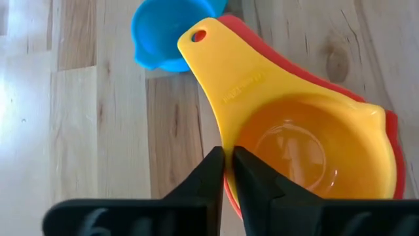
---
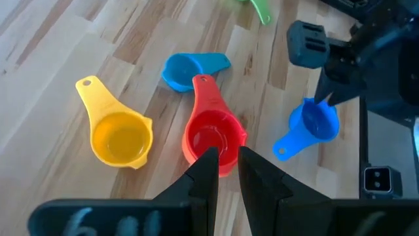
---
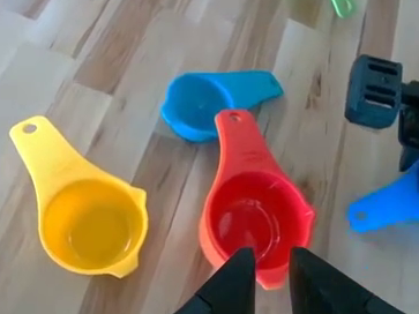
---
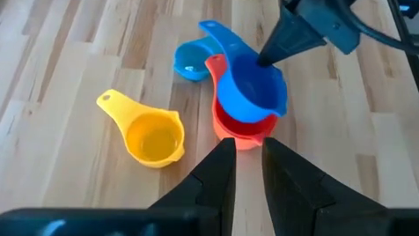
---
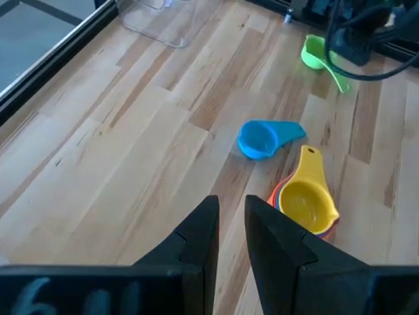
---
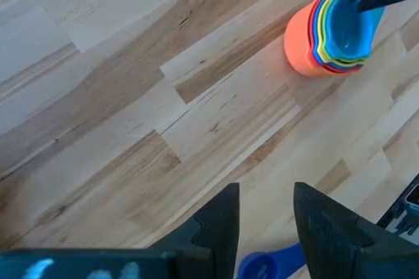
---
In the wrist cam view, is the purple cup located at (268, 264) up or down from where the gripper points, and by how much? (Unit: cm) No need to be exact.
down by 18
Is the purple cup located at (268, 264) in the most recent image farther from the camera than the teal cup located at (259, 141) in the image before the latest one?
nope
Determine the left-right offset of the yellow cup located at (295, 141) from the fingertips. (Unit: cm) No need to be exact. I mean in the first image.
right by 3
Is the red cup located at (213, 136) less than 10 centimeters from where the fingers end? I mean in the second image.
nope
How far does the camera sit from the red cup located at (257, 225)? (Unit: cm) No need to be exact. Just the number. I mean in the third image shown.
31
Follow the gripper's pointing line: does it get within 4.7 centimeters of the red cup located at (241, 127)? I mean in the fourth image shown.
nope
